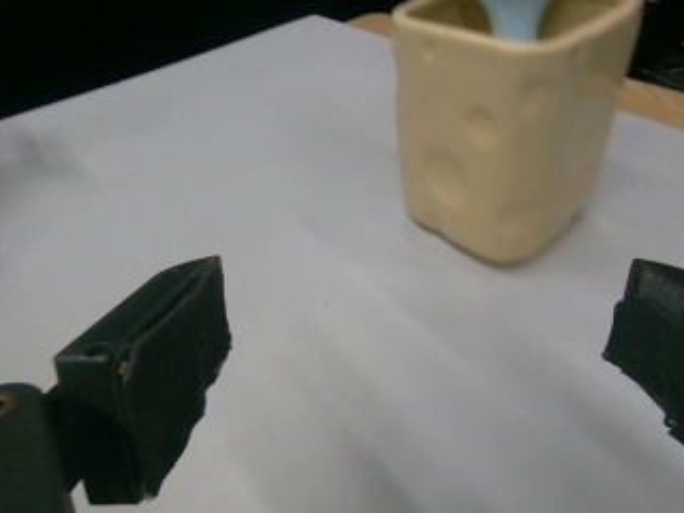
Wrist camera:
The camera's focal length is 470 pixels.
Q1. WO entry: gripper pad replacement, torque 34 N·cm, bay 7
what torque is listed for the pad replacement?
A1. The listed torque is 34 N·cm.

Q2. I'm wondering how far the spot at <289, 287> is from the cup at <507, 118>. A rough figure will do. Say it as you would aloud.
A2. thirteen centimetres

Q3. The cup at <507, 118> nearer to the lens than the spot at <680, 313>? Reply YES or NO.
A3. NO

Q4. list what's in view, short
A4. tan dimpled container, light blue object, white surface, two dark gripper fingers

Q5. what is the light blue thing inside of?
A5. It's inside the tan container with the round dimples.

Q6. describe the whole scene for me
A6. A wrist camera looks down at a white surface between two dark, rough-edged gripper fingers. A tan container with round dimples stands toward the upper right, with something light blue inside it. The background at the top is mostly black, with a bit of wood-coloured surface showing.

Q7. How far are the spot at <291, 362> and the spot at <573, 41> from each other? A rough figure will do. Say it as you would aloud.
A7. seventeen centimetres

